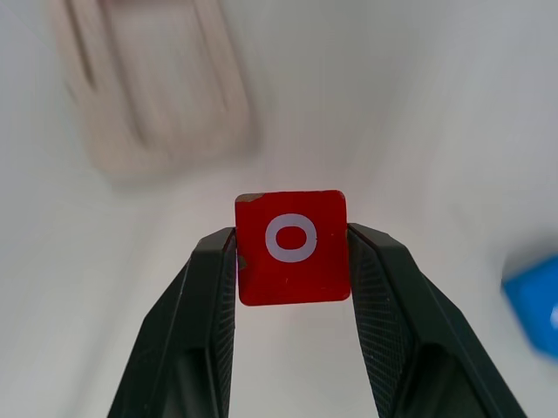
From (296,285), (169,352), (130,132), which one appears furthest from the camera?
(130,132)

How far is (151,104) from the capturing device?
0.500ft

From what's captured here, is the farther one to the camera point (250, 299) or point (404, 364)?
point (250, 299)

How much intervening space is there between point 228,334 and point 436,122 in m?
0.154

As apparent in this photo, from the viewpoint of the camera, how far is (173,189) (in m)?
0.150

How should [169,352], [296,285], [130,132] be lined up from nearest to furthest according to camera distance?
[169,352] → [296,285] → [130,132]

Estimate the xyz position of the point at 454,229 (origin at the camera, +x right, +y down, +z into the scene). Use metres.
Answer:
(0.089, 0.010, 0.168)

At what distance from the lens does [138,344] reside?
60 mm

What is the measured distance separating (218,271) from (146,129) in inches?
4.04

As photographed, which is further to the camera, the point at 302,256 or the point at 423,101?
the point at 423,101

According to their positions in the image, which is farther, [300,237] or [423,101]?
[423,101]

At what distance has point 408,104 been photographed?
175 millimetres

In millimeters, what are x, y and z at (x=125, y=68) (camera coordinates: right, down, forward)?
(-66, -62, 152)

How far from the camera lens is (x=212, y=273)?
71 millimetres

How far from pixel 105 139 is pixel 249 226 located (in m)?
0.089

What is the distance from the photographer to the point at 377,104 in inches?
6.80

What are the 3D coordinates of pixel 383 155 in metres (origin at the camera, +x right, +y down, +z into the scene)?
(0.054, -0.026, 0.170)

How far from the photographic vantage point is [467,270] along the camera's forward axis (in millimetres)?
165

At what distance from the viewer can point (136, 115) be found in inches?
5.93

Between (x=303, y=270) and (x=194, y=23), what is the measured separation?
129 mm

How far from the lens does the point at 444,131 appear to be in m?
0.176

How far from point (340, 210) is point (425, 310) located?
43 millimetres

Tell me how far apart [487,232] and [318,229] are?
0.118 m
